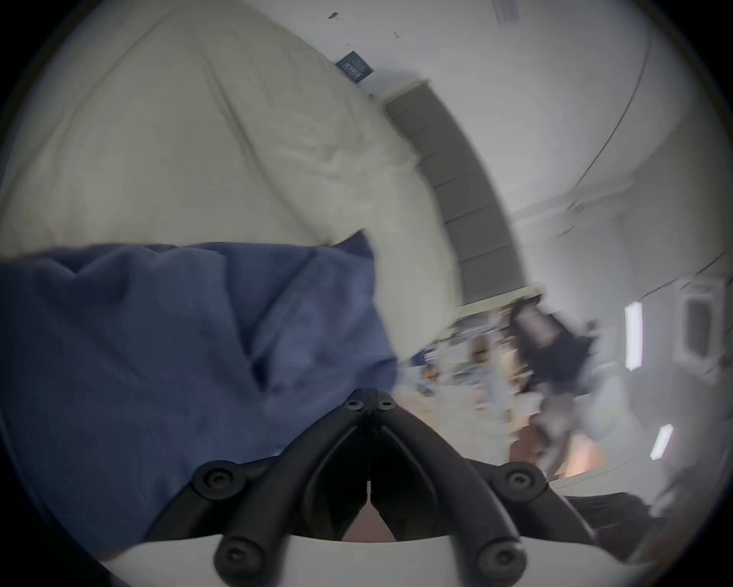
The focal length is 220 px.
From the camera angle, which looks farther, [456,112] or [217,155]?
[456,112]

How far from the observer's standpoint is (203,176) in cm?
12.7

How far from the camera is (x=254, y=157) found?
0.577 feet

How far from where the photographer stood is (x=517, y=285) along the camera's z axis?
67.5 cm

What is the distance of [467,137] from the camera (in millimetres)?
707

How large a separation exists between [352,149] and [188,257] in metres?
0.382

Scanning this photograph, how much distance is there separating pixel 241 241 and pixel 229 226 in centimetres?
1.7

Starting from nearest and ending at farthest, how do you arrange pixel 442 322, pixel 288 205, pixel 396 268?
pixel 288 205
pixel 396 268
pixel 442 322

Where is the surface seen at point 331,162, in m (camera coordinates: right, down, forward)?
(-0.055, -0.203, 0.294)

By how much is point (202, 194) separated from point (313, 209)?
0.435 ft

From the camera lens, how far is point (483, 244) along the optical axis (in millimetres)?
725

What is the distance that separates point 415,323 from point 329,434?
37.7 cm

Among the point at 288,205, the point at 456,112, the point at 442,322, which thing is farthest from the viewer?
the point at 456,112

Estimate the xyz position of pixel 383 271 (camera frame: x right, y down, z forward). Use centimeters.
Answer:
(2.8, -3.7, 35.8)

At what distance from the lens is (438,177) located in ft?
2.571

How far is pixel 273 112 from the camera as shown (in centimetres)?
20.8

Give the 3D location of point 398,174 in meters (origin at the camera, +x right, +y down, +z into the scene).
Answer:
(0.092, -0.351, 0.574)

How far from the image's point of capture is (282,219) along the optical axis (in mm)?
197

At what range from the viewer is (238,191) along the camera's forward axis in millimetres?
157

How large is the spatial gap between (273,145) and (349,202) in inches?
5.60

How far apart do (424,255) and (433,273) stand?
2.33 inches

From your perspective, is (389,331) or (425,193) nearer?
(389,331)
